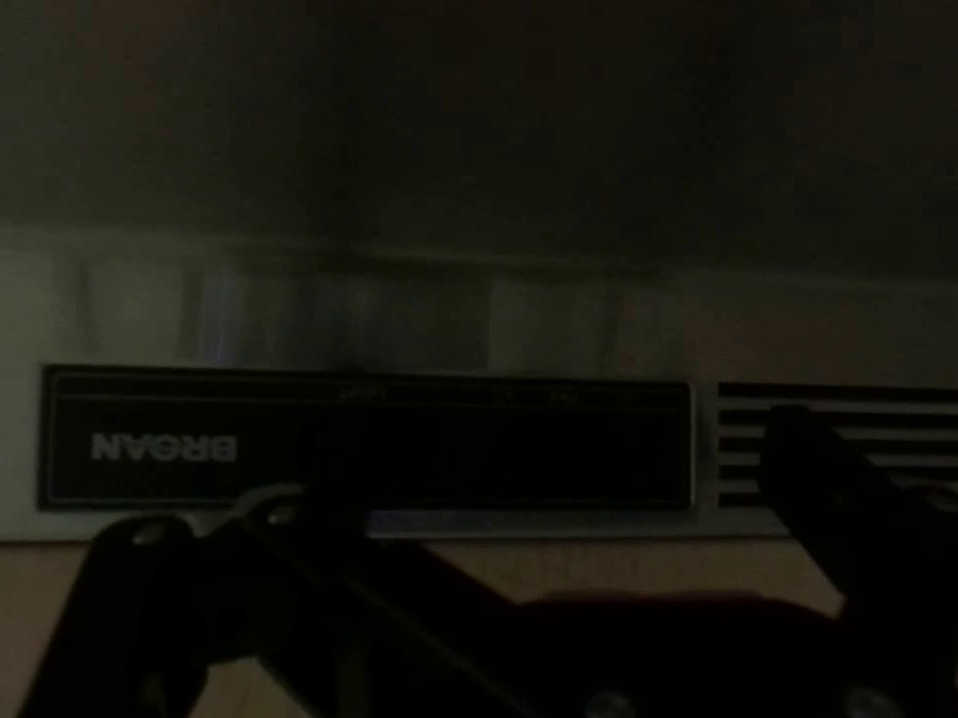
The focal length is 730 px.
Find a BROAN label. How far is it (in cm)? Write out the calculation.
Pixel: (114, 447)
Edge pixels: (90, 446), (236, 448)
Span in the image = √((236 − 90)² + (448 − 446)²) = 146 px
Actual span ≈ 3.0 cm
Distance from the camera = focal length × actual span / span in the image = 730 × 3.0 / 146 = 15.0 cm
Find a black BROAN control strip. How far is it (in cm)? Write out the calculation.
Pixel: (163, 437)
Edge pixels: (41, 437), (692, 437)
Span in the image = 692 − 41 = 651 px
Actual span ≈ 14.5 cm
Distance from the camera = focal length × actual span / span in the image = 730 × 14.5 / 651 = 16.3 cm
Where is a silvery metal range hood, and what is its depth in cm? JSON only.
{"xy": [695, 192], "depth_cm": 14.9}
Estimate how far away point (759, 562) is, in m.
0.179
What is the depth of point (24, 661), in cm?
15.3
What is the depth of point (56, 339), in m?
0.153
